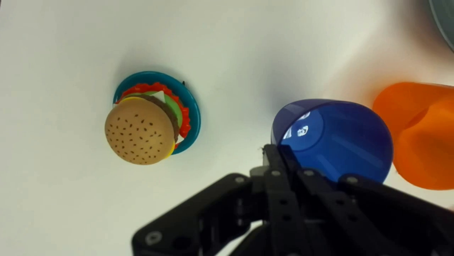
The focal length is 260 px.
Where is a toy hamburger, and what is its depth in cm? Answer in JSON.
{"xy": [147, 126], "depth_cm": 22.8}
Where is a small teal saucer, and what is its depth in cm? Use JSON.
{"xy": [149, 77], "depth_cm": 26.3}
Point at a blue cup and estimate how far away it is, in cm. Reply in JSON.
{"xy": [352, 149], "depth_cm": 19.0}
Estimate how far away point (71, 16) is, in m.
0.260
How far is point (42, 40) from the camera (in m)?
0.275
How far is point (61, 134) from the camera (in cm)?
32.3
